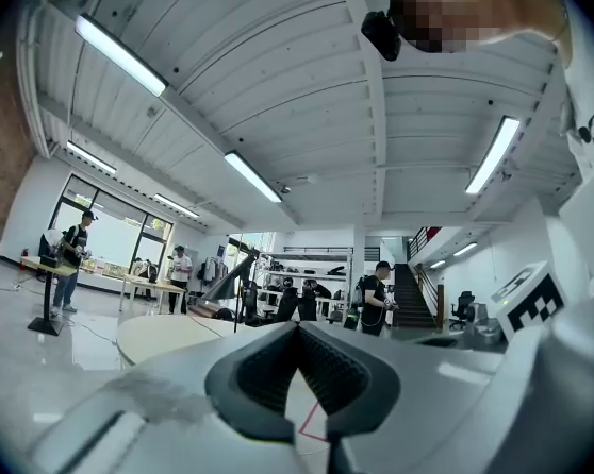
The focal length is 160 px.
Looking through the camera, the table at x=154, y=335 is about 0.4m away.
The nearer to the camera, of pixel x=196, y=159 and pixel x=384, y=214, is pixel x=196, y=159.
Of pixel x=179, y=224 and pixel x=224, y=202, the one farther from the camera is pixel x=179, y=224.
